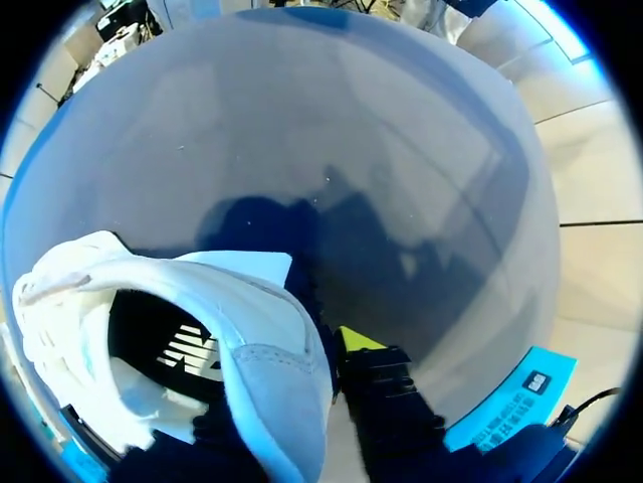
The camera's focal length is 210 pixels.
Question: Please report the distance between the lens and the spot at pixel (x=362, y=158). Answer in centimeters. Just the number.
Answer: 15.4

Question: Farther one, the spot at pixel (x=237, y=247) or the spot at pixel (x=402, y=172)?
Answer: spot at pixel (x=402, y=172)

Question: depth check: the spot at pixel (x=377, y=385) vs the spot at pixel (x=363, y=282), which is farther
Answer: spot at pixel (x=363, y=282)

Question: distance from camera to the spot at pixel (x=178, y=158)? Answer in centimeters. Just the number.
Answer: 12.5

